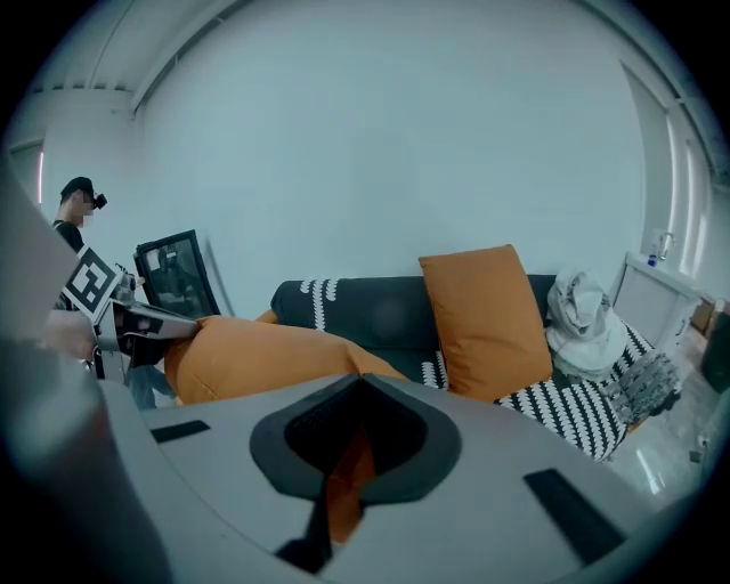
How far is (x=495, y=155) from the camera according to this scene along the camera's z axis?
439mm

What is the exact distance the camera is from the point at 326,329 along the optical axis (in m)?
0.734

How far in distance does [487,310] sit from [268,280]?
3.148 ft

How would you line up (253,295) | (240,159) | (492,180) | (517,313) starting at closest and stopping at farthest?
(517,313)
(492,180)
(240,159)
(253,295)

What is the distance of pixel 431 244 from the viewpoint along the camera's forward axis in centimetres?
62.1

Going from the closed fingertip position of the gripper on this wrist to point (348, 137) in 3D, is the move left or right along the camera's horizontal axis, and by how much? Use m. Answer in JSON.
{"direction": "left", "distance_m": 0.049}

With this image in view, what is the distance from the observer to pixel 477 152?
454 mm

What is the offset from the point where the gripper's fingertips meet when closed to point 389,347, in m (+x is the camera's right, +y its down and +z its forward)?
(0.115, 0.169, 0.581)

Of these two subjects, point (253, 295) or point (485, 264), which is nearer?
point (485, 264)

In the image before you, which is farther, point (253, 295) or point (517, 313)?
point (253, 295)

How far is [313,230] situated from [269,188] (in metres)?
0.298

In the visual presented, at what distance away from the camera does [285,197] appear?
0.662 meters

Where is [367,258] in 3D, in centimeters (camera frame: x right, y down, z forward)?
(1.9, -14.3, 69.4)

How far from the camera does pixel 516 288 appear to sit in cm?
44.6

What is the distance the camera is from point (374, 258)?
689 millimetres

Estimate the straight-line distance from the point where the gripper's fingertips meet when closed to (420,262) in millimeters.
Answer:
563

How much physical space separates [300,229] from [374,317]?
49.3cm

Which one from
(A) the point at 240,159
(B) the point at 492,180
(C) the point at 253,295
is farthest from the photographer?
(C) the point at 253,295

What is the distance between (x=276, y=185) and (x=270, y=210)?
4.60 inches

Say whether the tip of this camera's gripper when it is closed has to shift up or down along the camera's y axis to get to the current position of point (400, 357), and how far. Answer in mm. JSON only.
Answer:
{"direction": "down", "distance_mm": 201}

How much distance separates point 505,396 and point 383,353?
1.508 ft

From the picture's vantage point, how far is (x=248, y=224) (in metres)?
0.744

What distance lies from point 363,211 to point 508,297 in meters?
0.585

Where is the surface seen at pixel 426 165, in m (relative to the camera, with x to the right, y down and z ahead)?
(0.226, -0.459, 0.519)

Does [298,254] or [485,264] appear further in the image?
[298,254]

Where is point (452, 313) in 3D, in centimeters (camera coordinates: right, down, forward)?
(27.4, 6.1, 49.5)

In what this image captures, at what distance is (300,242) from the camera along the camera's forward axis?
2.386ft
